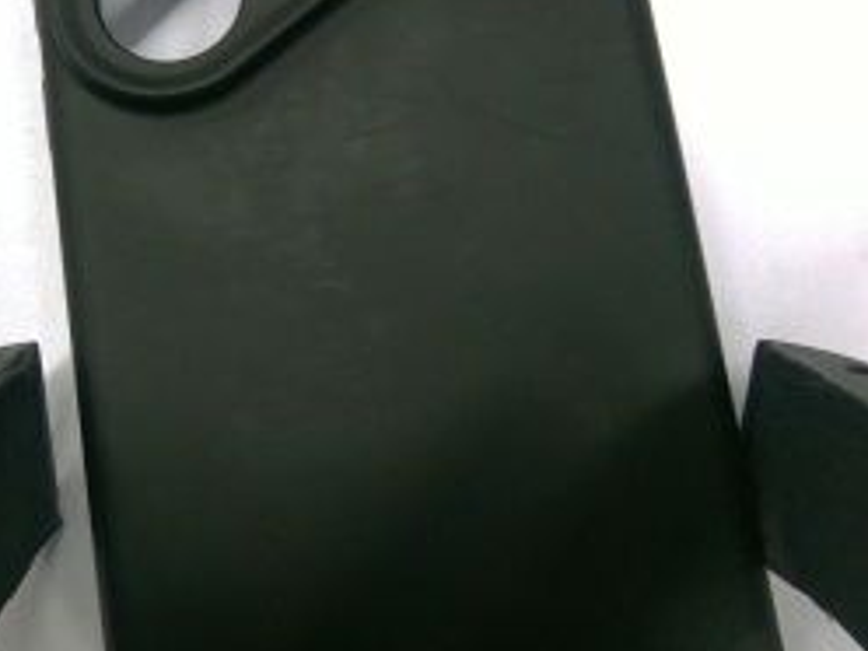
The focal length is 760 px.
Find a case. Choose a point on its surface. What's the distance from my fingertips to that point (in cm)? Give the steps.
Where the fingertips would meet: pixel (393, 369), depth ~ 11.4 cm
Case: pixel (393, 162), depth ~ 8.8 cm
Forward = object depth - fingertip depth = 8.8 - 11.4 = -2.6 cm
Right of the fingertips ~ -0.2 cm
Down from the fingertips ~ -2.5 cm
Total distance = sqrt(forward**2 + right**2 + down**2) = sqrt((-2.6)**2 + (-0.2)**2 + (-2.5)**2) = 3.6 cm
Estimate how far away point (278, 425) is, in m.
0.083
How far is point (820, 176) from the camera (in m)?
0.104
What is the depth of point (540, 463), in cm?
8.3
